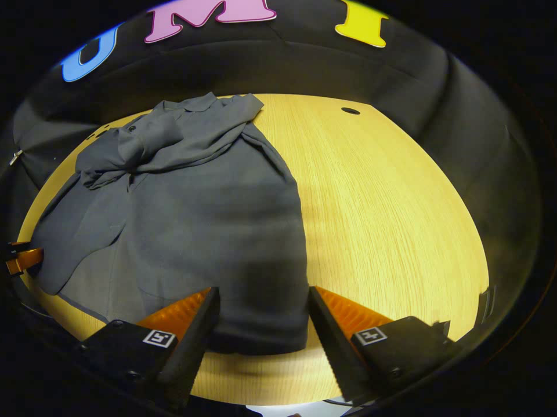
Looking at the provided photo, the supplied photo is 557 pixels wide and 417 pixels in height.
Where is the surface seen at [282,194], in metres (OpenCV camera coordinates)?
(0.004, -0.017, 0.206)

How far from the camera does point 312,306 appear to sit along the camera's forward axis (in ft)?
0.393

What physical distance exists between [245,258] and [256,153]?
0.174 metres

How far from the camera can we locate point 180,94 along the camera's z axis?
18.10 inches

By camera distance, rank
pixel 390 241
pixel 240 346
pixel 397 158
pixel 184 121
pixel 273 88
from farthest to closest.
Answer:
pixel 273 88 > pixel 184 121 > pixel 397 158 > pixel 390 241 > pixel 240 346

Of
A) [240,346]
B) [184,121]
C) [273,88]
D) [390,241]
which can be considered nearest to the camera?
[240,346]

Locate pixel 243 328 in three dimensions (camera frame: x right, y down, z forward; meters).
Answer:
(-0.024, 0.105, 0.114)

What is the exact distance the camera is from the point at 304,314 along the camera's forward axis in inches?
4.84

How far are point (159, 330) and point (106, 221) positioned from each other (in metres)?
0.214

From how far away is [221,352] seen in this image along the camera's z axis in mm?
100

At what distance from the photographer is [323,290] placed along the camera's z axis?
0.128m

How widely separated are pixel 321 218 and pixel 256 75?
553 mm

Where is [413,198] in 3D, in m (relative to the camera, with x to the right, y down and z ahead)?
(0.195, -0.017, 0.215)

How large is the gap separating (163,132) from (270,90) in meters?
0.441

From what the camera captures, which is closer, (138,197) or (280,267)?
(280,267)

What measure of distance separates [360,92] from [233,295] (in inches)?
28.78

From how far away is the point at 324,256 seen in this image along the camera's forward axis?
0.161 metres

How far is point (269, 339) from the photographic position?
11.0cm

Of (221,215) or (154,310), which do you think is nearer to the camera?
(154,310)

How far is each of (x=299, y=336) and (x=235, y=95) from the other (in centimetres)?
51.9

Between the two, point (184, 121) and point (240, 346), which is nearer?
point (240, 346)

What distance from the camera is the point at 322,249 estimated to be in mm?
166

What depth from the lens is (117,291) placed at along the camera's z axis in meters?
0.119
